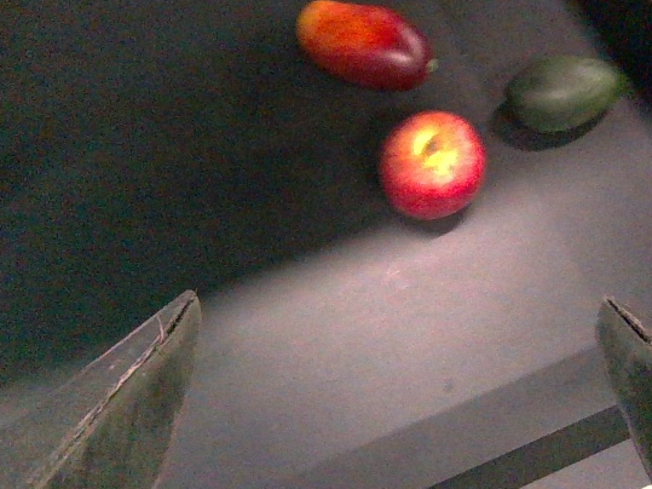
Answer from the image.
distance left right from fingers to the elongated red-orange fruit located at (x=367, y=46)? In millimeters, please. left 2 mm
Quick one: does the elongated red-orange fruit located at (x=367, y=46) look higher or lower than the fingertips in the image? higher
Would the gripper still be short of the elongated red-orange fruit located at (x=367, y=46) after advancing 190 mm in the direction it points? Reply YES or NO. YES
